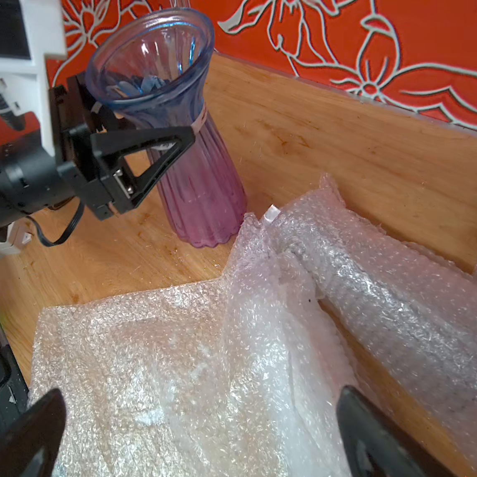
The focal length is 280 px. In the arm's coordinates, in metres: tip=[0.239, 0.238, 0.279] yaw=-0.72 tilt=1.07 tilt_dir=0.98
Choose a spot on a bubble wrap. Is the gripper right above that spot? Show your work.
Bubble wrap: at (158, 366)
Spot straight below the gripper: (256, 432)
Error right in the image ≈ -0.122 m
Error up in the image ≈ 0.067 m
Image right, in the arm's axes = (cos(yaw), sin(yaw)) = (cos(-0.72), sin(-0.72)) = (0.752, -0.659)
Image up, in the arm's axes = (-sin(yaw), cos(yaw)) = (0.659, 0.752)
Move = error right × image right + error up × image up = -0.122 × (0.752, -0.659) + 0.067 × (0.659, 0.752) = (-0.048, 0.131) m
Goal = tip + move = (0.239, 0.238) + (-0.048, 0.131) = (0.191, 0.369) m
Distance to move = √((-0.048)² + 0.131²) = 0.140 m
Lined up (within 0.02 m)? 0.140 ≥ 0.02, so no
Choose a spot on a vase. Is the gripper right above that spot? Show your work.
Vase: at (197, 181)
Spot straight below the gripper: (256, 432)
Error right in the image ≈ -0.034 m
Error up in the image ≈ 0.215 m
Image right, in the arm's axes = (cos(yaw), sin(yaw)) = (cos(-0.72), sin(-0.72)) = (0.752, -0.659)
Image up, in the arm's axes = (-sin(yaw), cos(yaw)) = (0.659, 0.752)
Move = error right × image right + error up × image up = -0.034 × (0.752, -0.659) + 0.215 × (0.659, 0.752) = (0.116, 0.184) m
Goal = tip + move = (0.239, 0.238) + (0.116, 0.184) = (0.355, 0.422) m
Distance to move = √(0.116² + 0.184²) = 0.218 m
Lined up (within 0.02 m)? 0.218 ≥ 0.02, so no
